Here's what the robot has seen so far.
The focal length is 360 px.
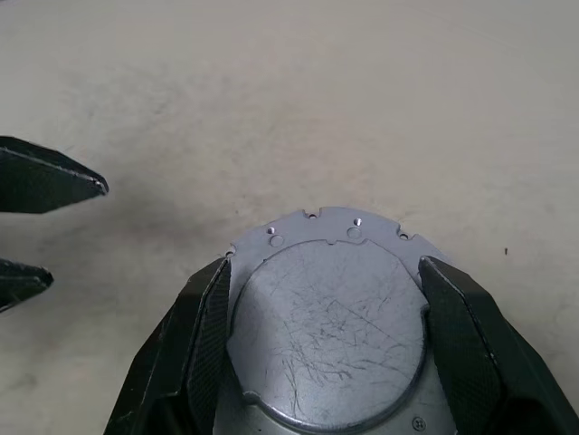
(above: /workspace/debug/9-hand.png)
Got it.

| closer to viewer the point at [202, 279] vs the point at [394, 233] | the point at [202, 279] |
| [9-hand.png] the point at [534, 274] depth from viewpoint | 4.9 inches |
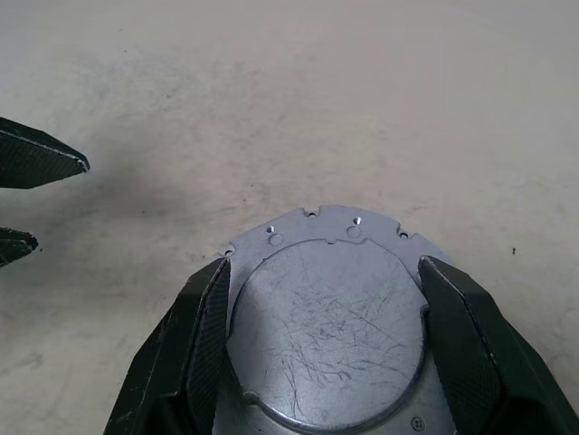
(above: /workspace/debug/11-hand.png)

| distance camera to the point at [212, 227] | 6.2 inches |
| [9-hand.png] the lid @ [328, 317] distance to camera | 3.7 inches |
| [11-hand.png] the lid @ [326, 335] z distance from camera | 3.7 inches |
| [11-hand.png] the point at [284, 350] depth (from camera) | 3.6 inches |
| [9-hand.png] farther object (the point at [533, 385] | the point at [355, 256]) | the point at [355, 256] |
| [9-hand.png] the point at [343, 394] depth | 3.3 inches |
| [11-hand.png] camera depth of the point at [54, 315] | 5.4 inches |
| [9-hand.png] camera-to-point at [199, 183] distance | 7.3 inches |
